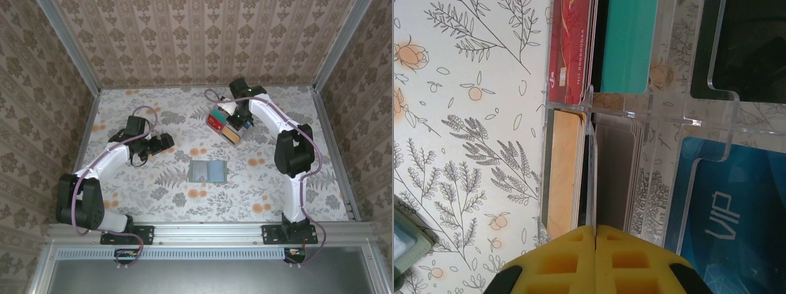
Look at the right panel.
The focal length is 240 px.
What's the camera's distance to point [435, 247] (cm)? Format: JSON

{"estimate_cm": 18.8}

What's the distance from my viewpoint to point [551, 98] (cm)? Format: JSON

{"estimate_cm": 16.3}

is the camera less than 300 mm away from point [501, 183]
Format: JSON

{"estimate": true}

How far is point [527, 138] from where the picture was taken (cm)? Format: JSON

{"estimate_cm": 17.7}

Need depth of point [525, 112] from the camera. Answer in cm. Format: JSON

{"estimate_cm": 17.4}

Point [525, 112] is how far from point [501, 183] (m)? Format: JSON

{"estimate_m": 0.058}

